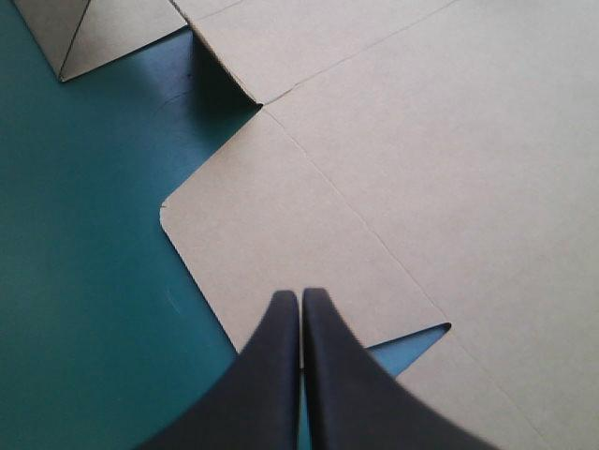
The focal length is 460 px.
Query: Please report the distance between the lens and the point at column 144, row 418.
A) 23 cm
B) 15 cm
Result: A
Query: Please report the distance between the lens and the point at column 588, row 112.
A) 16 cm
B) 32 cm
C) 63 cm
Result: B
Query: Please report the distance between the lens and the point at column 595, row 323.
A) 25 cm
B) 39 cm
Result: A
